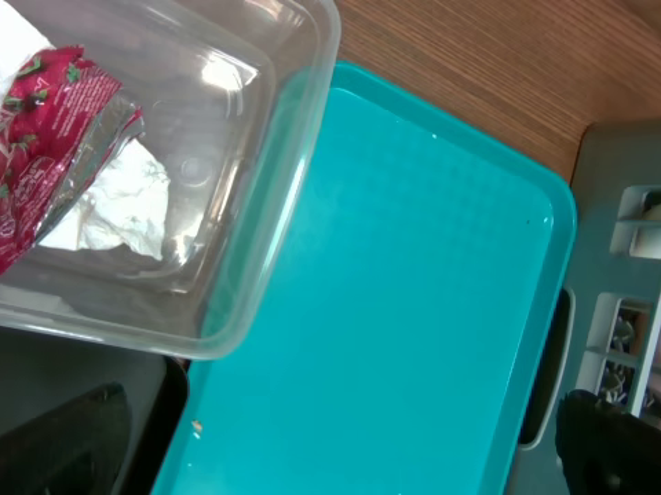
What is the full left/right, up/down, forward/back move of the jaws toward the red snack wrapper at pixel (66, 123) (cm)? -> left by 13.3 cm, up by 3.3 cm, forward by 14.5 cm
How far would the fingers have to move in a straight line to touch the teal tray at pixel (364, 400) (cm)? -> 27.8 cm
